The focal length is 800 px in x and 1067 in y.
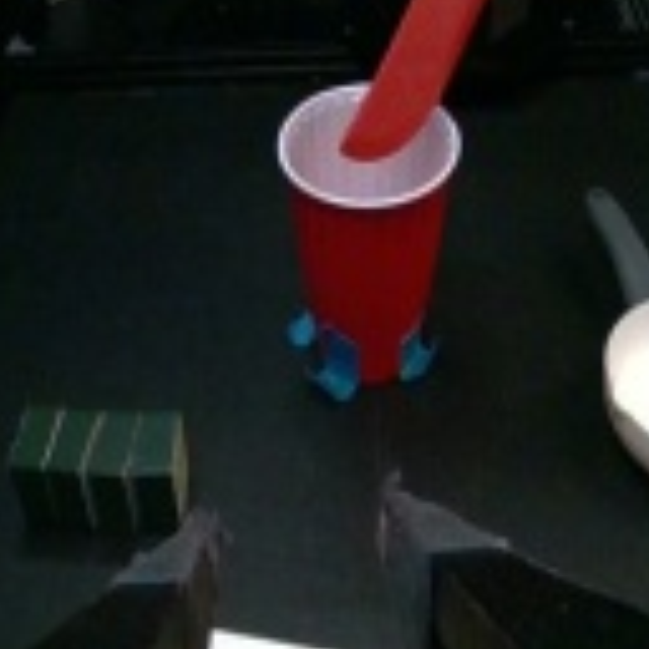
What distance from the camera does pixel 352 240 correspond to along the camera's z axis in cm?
39.1

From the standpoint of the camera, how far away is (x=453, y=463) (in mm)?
398

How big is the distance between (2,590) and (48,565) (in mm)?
22

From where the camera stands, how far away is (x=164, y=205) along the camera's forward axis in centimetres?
55.2

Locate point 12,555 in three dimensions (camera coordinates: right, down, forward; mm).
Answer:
(-151, 83, 371)

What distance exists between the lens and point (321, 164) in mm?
443

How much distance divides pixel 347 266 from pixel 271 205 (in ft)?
0.54

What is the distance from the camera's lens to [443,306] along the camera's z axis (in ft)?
1.56

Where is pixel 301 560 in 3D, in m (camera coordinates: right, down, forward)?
(-0.011, 0.082, 0.363)

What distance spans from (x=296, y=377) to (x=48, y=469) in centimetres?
14.1

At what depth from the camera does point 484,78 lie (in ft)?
2.11

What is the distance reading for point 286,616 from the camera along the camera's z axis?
0.34m

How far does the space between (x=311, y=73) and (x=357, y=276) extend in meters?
0.30

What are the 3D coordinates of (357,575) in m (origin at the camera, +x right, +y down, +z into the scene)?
(0.015, 0.086, 0.357)

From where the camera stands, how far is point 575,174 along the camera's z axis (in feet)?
1.84

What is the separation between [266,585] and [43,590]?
4.13 inches

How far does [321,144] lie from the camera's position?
1.454ft
